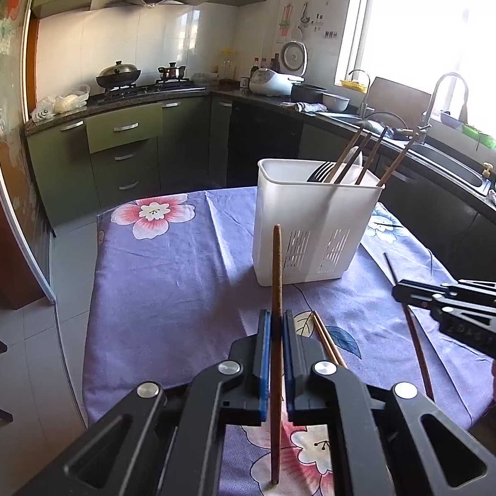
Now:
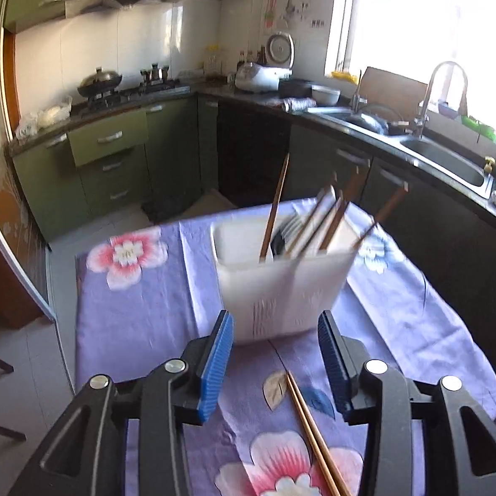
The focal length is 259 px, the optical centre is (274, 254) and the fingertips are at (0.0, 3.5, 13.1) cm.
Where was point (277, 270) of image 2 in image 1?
[317, 193]
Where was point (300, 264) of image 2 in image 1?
[336, 192]
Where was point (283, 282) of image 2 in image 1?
[319, 210]
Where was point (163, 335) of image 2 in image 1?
[191, 276]
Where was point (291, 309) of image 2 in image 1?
[320, 248]
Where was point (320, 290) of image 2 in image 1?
[346, 231]
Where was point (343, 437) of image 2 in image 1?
[370, 376]
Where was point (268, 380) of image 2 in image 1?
[295, 320]
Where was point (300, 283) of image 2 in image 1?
[332, 217]
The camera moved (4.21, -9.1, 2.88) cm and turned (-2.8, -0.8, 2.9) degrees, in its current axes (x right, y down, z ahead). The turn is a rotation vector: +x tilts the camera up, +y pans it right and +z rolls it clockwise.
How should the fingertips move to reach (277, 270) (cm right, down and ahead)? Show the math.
Match in image 1: (317, 193)
Lens distortion: small
With the camera's turn undone = (317, 193) rotated by (2.8, 0.8, -2.9) degrees = (318, 177)
Disparity in y = 177 − 270 = -93 px
Pixels from centre = 177 − 254 = -77 px
Depth = (focal length × move down − pixels from centre × move ahead) ÷ disparity = (259 × (-9.1) − (-77) × 2.88) ÷ (-93) = (-2356.9 − (-221.76)) ÷ (-93) = -2135.14 ÷ (-93) = 23.0 cm
Right of the camera = (x − centre x) × depth ÷ focal length = (277 − 274) × 23.0 ÷ 259 = 0.3 cm
Down from the camera = (y − centre y) × depth ÷ focal length = (270 − 254) × 23.0 ÷ 259 = 1.4 cm
From the fingertips = (right, down, depth) − fingertips = (0.3, 1.4, 23.0) − (0.0, 3.5, 13.1) = (0.3, -2.1, 9.9) cm
Between the fingers? no
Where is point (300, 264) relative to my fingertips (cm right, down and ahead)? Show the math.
Match in image 1: (336, 192)
Lens distortion: small
With the camera's turn undone = (336, 192) rotated by (2.8, 0.8, -2.9) degrees = (337, 175)
Disparity in y = 175 − 264 = -89 px
Pixels from centre = 175 − 254 = -79 px
Depth = (focal length × move down − pixels from centre × move ahead) ÷ disparity = (259 × (-9.1) − (-79) × 2.88) ÷ (-89) = (-2356.9 − (-227.52)) ÷ (-89) = -2129.38 ÷ (-89) = 23.9 cm
Right of the camera = (x − centre x) × depth ÷ focal length = (300 − 274) × 23.9 ÷ 259 = 2.4 cm
Down from the camera = (y − centre y) × depth ÷ focal length = (264 − 254) × 23.9 ÷ 259 = 0.9 cm
From the fingertips = (right, down, depth) − fingertips = (2.4, 0.9, 23.9) − (0.0, 3.5, 13.1) = (2.4, -2.6, 10.8) cm
Between the fingers? no
